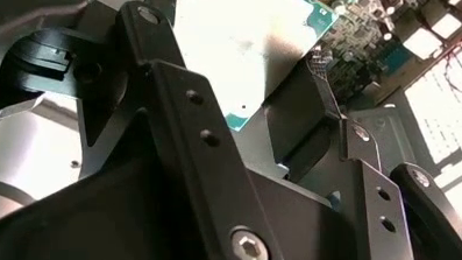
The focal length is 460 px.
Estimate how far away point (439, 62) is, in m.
0.324
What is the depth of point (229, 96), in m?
0.158
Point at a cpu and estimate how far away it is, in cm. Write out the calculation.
Pixel: (248, 33)
Edges: (175, 3), (287, 73)
Size in pixels = sqrt((287 - 175)^2 + (73 - 3)^2) = 132 px
Physical size: about 4.5 cm
Depth = focal length * physical size / size in pixels = 460 * 4.5 / 132 = 15.7 cm
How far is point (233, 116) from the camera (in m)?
0.162
